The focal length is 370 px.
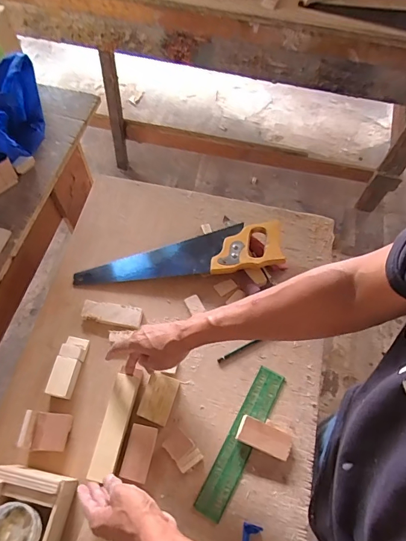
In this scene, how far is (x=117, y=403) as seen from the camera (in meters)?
0.579

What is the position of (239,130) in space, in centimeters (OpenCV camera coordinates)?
(18.0, -70.9, 196.4)

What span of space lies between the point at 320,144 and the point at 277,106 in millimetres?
339

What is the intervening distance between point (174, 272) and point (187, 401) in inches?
9.56

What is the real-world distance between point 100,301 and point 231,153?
117.1cm

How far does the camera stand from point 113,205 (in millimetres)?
801

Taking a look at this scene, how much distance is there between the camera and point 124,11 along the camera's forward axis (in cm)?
120.6

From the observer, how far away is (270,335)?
48.7 centimetres

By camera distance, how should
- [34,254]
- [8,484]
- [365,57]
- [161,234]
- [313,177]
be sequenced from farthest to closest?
1. [313,177]
2. [365,57]
3. [34,254]
4. [161,234]
5. [8,484]

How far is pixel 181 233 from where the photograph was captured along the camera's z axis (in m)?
0.788

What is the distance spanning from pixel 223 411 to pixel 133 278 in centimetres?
30.0

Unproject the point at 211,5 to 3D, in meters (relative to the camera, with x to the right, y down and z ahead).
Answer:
(0.022, -0.788, 1.174)

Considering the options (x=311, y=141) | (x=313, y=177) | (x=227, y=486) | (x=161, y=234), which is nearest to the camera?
(x=227, y=486)

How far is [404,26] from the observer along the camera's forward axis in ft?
3.863

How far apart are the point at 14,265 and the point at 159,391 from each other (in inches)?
19.85

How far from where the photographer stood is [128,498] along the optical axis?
0.430 meters

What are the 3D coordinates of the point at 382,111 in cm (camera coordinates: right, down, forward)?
(93.7, -82.9, 207.1)

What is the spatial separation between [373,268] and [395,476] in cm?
19.0

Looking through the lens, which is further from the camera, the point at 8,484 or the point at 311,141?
the point at 311,141

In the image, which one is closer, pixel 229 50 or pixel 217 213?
pixel 217 213

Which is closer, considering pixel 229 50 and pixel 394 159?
pixel 229 50

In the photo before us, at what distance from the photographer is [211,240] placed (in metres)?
0.740

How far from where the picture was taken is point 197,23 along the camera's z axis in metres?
1.205
